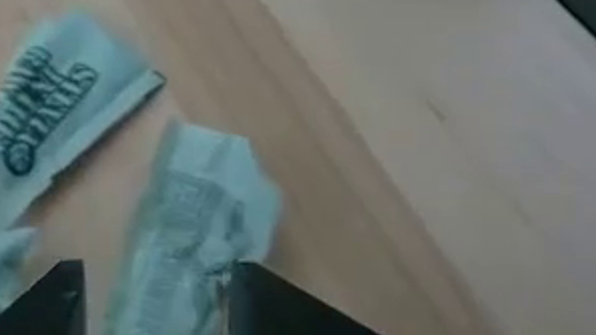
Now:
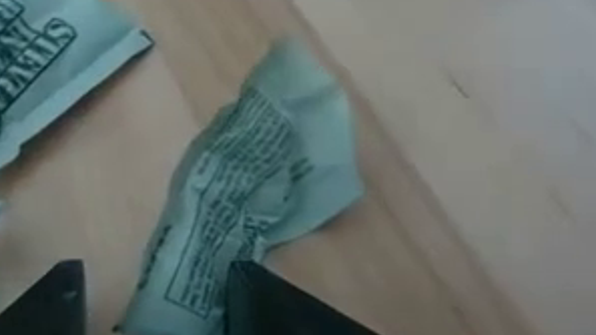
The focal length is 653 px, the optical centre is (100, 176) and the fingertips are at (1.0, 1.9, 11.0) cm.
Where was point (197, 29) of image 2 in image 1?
[202, 66]
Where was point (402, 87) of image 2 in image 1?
[386, 114]
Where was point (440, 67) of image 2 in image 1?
[421, 94]
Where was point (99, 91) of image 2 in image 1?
[118, 126]
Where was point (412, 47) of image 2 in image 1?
[395, 77]
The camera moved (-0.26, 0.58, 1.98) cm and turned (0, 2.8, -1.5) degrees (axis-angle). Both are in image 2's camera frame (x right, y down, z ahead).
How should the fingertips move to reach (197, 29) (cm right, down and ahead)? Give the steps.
Same point in image 1: (202, 66)
Lens distortion: small
Without the rotation = (202, 66) rotated by (0, -2.8, 1.5) degrees = (172, 69)
Shift in y = 69 - 29 = 40 px
Pixels from centre = 69 - 176 = -107 px
Depth = (focal length * move down - pixels from centre * move ahead) / shift = (653 * 0.58 - (-107) * 1.98) / 40 = (378.74 - (-211.86)) / 40 = 590.6 / 40 = 14.8 cm
Right of the camera = (x - centre x) * depth / focal length = (197 - 100) * 14.8 / 653 = 2.2 cm
Down from the camera = (y - centre y) * depth / focal length = (29 - 176) * 14.8 / 653 = -3.3 cm
Offset = (right, down, depth) - fingertips = (2.2, -3.3, 14.8) - (1.0, 1.9, 11.0) = (1.2, -5.2, 3.8) cm
Between the fingers? no
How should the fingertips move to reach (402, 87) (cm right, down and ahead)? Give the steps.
Same point in image 1: (386, 114)
Lens distortion: small
Without the rotation = (386, 114) rotated by (0, -2.8, 1.5) degrees = (350, 122)
Shift in x = 350 - 402 = -52 px
Pixels from centre = 350 - 100 = 250 px
Depth = (focal length * move right - pixels from centre * move ahead) / shift = (653 * (-0.26) - 250 * 1.98) / (-52) = (-169.78 - 495) / (-52) = -664.78 / (-52) = 12.8 cm
Right of the camera = (x - centre x) * depth / focal length = (402 - 100) * 12.8 / 653 = 5.9 cm
Down from the camera = (y - centre y) * depth / focal length = (87 - 176) * 12.8 / 653 = -1.7 cm
Offset = (right, down, depth) - fingertips = (5.9, -1.7, 12.8) - (1.0, 1.9, 11.0) = (4.9, -3.6, 1.8) cm
Between the fingers? no
